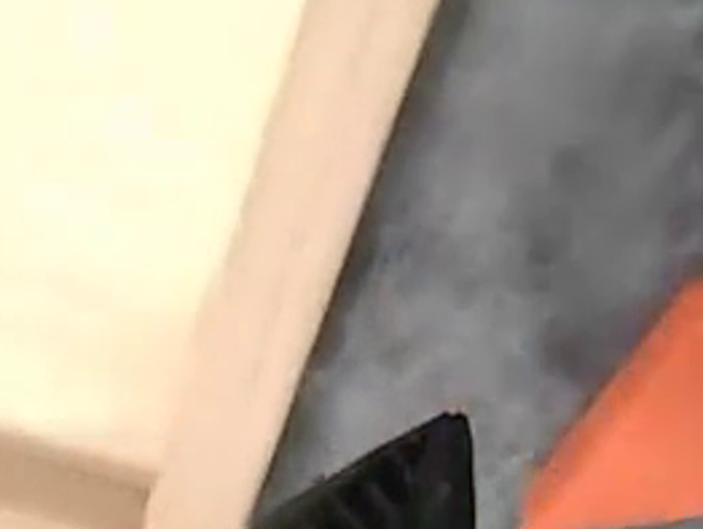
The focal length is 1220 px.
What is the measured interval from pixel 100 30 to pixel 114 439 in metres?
0.047

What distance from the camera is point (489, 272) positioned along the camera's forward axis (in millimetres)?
125

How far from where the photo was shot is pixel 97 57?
0.117m

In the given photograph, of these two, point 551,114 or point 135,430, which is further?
point 135,430

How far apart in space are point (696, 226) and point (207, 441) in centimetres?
5.5

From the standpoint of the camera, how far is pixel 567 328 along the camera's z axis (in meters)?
0.127

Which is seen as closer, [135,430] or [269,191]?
[269,191]

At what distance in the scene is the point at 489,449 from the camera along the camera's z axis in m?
0.137

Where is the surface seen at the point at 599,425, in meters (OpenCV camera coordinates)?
(0.026, 0.017, 0.125)

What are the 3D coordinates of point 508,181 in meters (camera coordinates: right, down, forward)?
(0.015, -0.008, 0.119)

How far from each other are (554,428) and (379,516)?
32 mm

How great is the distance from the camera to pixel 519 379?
0.131m

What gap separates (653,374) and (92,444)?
6.3cm

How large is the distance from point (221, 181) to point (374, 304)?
0.021m

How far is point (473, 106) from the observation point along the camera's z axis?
116mm

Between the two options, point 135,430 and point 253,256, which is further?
point 135,430

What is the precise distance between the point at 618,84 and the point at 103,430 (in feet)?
0.225

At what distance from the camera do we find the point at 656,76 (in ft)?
0.362

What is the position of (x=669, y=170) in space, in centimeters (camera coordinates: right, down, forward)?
(3.1, -0.9, 11.5)

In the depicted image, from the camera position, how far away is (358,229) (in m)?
0.125

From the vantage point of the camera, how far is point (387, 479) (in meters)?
0.115
